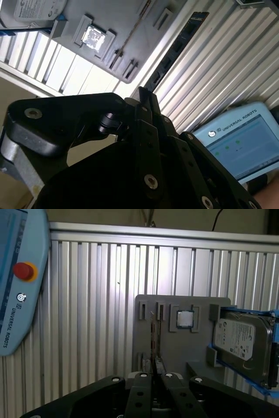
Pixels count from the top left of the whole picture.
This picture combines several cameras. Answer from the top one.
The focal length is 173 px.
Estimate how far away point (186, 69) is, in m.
0.359
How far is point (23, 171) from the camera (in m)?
0.067
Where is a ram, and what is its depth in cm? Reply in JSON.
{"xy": [174, 52], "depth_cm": 14.5}
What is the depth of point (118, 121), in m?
0.107
